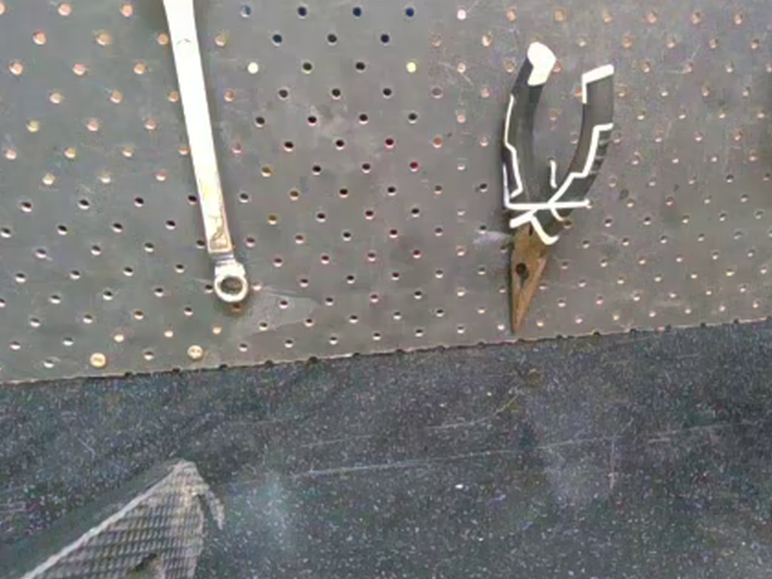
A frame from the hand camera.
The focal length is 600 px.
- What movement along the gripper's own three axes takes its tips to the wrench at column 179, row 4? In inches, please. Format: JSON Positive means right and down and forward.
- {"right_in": -5.8, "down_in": -2.5, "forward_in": 8.5}
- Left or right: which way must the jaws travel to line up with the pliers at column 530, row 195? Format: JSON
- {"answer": "right"}
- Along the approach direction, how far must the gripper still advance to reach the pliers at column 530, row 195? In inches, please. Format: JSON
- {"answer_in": 10.1}
